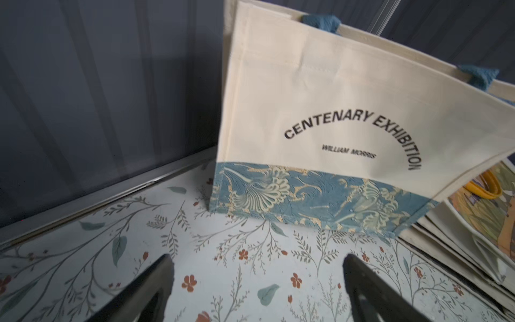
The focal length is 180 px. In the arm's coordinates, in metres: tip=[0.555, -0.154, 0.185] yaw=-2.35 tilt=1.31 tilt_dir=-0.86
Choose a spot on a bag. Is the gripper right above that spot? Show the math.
Bag: at (335, 111)
Where the gripper would land: (219, 319)
Offset right in the image ≈ 0.064 m
Offset up in the image ≈ 0.114 m
Image right, in the arm's axes = (cos(yaw), sin(yaw)) = (cos(-2.35), sin(-2.35)) = (-0.703, -0.711)
Image up, in the arm's axes = (-sin(yaw), cos(yaw)) = (0.711, -0.703)
Move = offset right × image right + offset up × image up = 0.064 × (-0.703, -0.711) + 0.114 × (0.711, -0.703) = (0.036, -0.126) m
New position = tip + move = (0.555, -0.154) + (0.036, -0.126) = (0.591, -0.280) m
Length of the move = √(0.036² + (-0.126)²) = 0.131 m
Lined up (within 0.02 m)? 0.131 ≥ 0.02, so no
